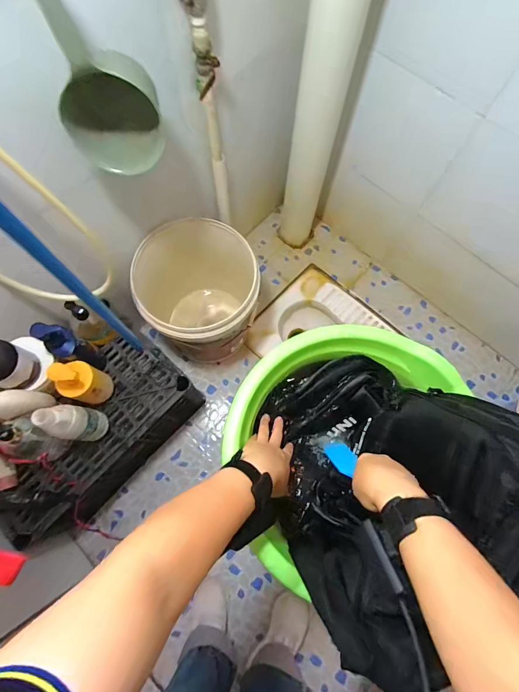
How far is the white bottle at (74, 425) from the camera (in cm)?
69.8
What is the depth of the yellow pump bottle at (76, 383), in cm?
75.0
